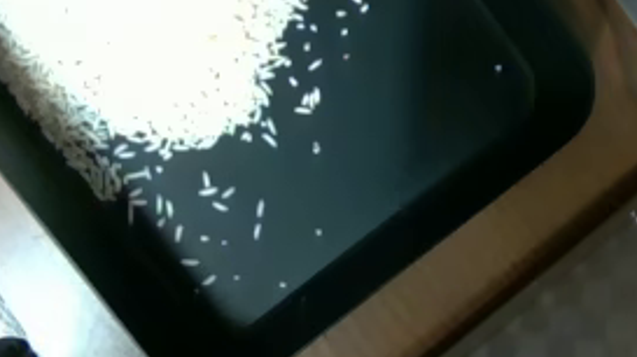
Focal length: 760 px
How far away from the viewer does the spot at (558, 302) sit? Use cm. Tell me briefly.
Relative to the camera, the spot at (558, 302) sits at a depth of 31.1 cm.
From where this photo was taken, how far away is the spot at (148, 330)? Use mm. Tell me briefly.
The spot at (148, 330) sits 292 mm from the camera.
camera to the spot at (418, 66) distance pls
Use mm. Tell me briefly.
In camera coordinates, the spot at (418, 66) has a depth of 301 mm.
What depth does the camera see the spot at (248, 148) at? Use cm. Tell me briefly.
The estimated depth of the spot at (248, 148) from the camera is 30.0 cm.
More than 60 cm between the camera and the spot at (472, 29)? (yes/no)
No.
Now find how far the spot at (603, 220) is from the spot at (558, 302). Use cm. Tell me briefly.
Between the spot at (558, 302) and the spot at (603, 220), the distance is 3.9 cm.
